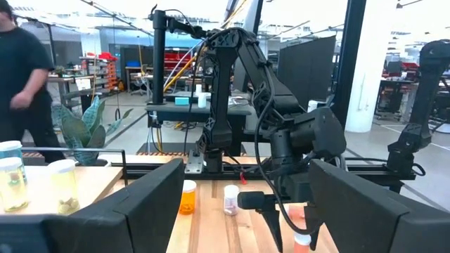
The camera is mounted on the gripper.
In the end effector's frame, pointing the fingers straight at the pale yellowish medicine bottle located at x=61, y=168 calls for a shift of 8.1 inches to the left and 3.1 inches down.
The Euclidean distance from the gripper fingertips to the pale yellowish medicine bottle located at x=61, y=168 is 10.1 inches.
